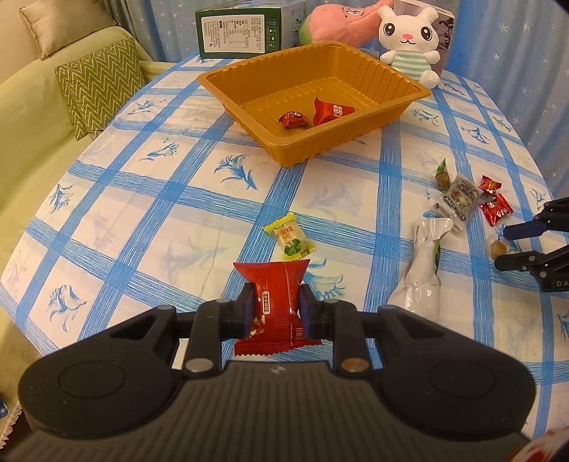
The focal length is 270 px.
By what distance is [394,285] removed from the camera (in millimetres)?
219

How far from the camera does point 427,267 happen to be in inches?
7.87

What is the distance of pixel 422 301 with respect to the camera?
0.192 m

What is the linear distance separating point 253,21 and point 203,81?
266 millimetres

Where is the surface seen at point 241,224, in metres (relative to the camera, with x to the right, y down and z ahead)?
(-0.035, -0.001, 0.259)

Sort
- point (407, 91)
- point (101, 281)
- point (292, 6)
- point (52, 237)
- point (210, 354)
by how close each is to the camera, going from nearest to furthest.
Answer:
point (210, 354) → point (101, 281) → point (52, 237) → point (407, 91) → point (292, 6)

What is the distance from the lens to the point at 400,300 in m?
0.204

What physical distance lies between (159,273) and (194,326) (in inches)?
6.75

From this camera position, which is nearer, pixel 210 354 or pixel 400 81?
pixel 210 354

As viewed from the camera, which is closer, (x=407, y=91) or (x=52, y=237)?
(x=52, y=237)

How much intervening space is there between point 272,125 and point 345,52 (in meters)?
0.213

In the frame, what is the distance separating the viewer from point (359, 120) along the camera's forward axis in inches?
11.14

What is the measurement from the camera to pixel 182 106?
39.5 centimetres

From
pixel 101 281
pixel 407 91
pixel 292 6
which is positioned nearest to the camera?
pixel 101 281

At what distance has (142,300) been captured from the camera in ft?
0.694

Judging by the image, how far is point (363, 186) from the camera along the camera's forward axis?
28.7cm

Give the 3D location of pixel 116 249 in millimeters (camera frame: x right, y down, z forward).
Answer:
(-169, 26, 241)

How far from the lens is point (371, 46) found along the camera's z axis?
0.598m

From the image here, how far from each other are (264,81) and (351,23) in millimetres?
300

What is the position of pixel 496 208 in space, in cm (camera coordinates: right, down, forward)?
(27.8, -2.1, 25.1)

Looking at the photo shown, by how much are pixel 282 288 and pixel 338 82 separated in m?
0.419

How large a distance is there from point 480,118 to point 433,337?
1.821 ft

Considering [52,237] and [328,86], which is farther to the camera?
[328,86]
